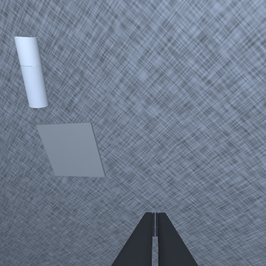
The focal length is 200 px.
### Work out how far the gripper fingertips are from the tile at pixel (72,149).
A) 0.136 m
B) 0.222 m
A) 0.136 m

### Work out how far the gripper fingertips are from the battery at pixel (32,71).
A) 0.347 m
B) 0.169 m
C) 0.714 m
B) 0.169 m

